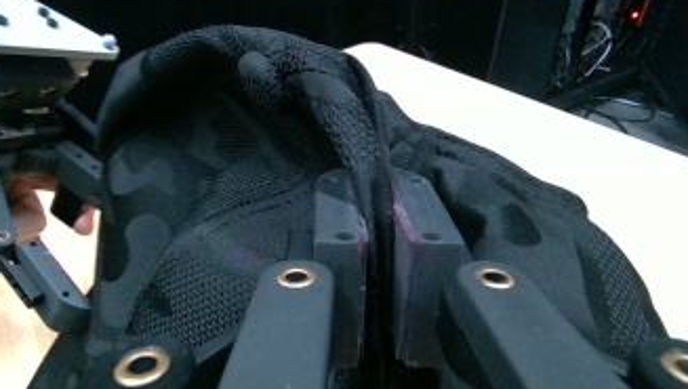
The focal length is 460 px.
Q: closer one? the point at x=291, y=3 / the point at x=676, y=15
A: The point at x=291, y=3
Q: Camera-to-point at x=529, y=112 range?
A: Approximately 51.8 centimetres
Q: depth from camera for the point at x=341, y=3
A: Approximately 112.7 centimetres
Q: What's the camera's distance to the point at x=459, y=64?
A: Approximately 152.8 centimetres
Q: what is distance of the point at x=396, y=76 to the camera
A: Approximately 61.3 centimetres
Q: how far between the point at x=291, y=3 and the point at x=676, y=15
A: Approximately 143.7 centimetres
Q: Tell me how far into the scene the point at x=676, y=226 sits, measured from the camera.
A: Approximately 36.2 centimetres
